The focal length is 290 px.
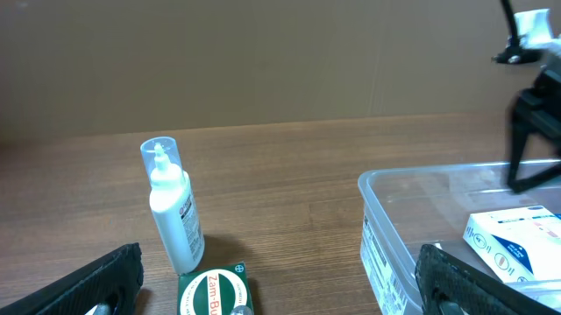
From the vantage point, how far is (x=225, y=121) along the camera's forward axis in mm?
608

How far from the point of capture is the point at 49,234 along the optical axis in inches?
13.72

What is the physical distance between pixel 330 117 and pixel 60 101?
1.797 feet

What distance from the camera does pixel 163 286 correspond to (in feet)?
0.92

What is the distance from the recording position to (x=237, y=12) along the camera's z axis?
50.3 cm

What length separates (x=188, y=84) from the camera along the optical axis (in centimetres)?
56.0

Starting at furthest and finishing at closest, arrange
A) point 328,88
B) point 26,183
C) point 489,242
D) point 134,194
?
point 328,88
point 26,183
point 134,194
point 489,242

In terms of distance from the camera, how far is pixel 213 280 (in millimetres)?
252

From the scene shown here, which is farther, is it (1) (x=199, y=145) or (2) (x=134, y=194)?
(1) (x=199, y=145)

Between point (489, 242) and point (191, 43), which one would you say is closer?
point (489, 242)

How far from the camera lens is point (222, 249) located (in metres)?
0.32

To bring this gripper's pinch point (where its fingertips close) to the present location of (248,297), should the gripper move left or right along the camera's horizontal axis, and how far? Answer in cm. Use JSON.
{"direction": "left", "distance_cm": 2.7}

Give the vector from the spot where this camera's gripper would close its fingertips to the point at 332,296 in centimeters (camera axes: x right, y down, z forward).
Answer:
(4.9, 9.6, 17.2)

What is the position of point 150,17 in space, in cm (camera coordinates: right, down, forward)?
(-22.9, -24.7, 49.2)

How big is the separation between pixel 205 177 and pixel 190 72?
0.23 meters

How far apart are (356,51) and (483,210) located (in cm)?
37.6

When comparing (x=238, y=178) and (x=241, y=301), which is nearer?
(x=241, y=301)

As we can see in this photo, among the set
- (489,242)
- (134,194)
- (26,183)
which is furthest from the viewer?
(26,183)

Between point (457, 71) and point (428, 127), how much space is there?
142 millimetres

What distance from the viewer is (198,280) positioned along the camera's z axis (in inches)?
9.94

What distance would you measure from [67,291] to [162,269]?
262mm

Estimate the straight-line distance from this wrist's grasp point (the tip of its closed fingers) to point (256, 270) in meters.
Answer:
0.22

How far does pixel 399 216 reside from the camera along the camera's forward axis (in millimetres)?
301

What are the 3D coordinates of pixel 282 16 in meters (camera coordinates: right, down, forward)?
(0.001, -0.258, 0.514)

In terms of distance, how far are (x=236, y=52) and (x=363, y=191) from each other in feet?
1.32

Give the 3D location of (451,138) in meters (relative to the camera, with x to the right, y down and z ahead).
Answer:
(0.325, -0.038, 0.541)

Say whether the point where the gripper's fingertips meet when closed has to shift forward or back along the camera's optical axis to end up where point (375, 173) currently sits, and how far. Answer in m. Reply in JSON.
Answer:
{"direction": "forward", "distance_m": 0.170}
